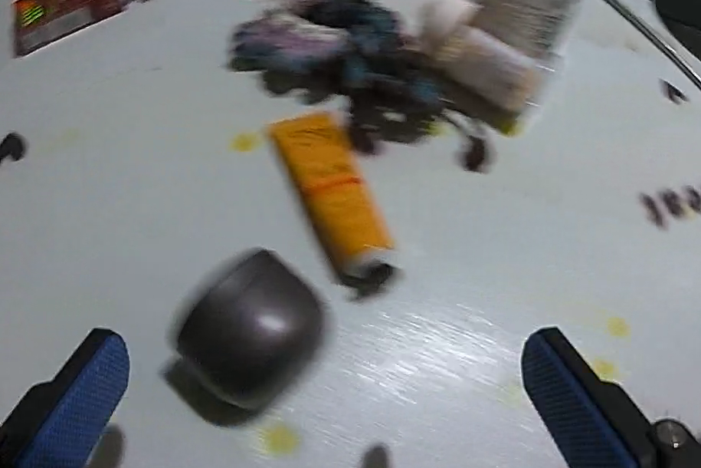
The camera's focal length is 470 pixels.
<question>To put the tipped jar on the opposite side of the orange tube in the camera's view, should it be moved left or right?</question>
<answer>left</answer>
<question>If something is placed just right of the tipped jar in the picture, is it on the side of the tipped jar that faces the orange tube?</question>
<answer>no</answer>
